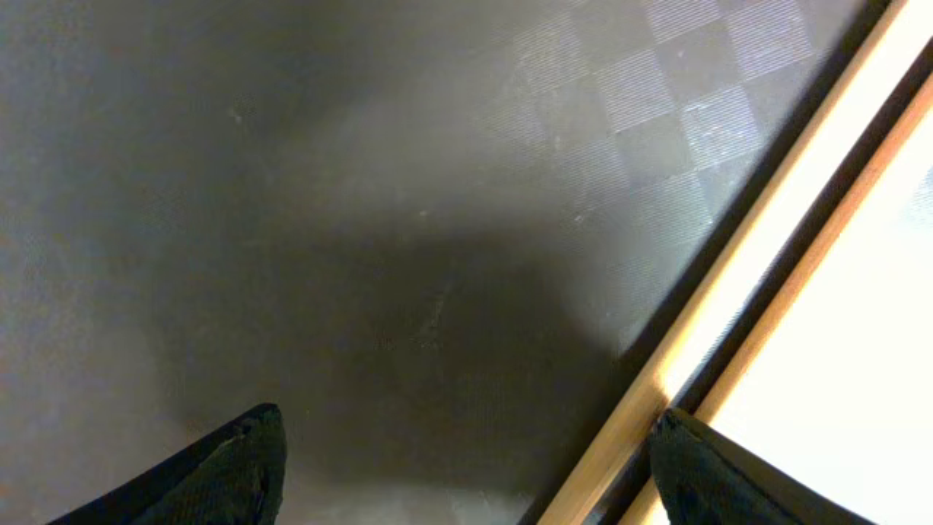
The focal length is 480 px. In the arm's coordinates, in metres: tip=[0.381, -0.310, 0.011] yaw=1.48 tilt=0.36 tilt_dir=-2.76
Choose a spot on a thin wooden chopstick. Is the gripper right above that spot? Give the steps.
Thin wooden chopstick: pixel (898, 37)
Going straight down, the gripper lands at: (475, 403)
Gap right in the image ≈ 0.075 m
Gap up in the image ≈ 0.075 m
Image right, in the arm's axes = (cos(yaw), sin(yaw)) = (cos(1.48), sin(1.48)) = (0.091, 0.996)
Image up, in the arm's axes = (-sin(yaw), cos(yaw)) = (-0.996, 0.091)
Move = gap right * image right + gap up * image up = 0.075 * (0.091, 0.996) + 0.075 * (-0.996, 0.091) = (-0.068, 0.082) m
Goal = tip + move = (0.381, -0.310) + (-0.068, 0.082) = (0.313, -0.228) m
Length of the move = sqrt((-0.068)^2 + 0.082^2) = 0.107 m
Lined up (within 0.02 m)? 0.107 >= 0.02, so no
